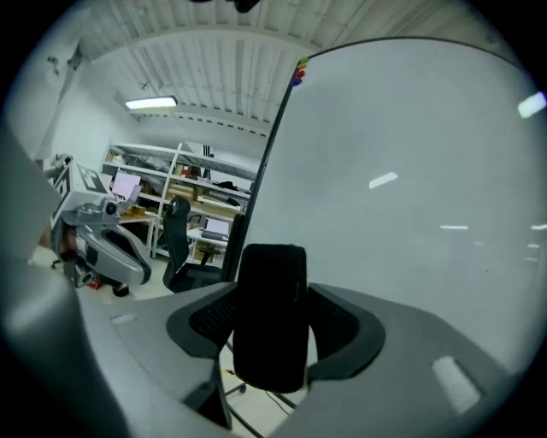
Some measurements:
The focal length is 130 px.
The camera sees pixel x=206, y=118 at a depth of 2.13 m.
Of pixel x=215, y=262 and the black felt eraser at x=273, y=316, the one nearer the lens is the black felt eraser at x=273, y=316.
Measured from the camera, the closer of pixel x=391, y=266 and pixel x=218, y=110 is pixel x=391, y=266.
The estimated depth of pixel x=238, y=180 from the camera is 3.02 m.
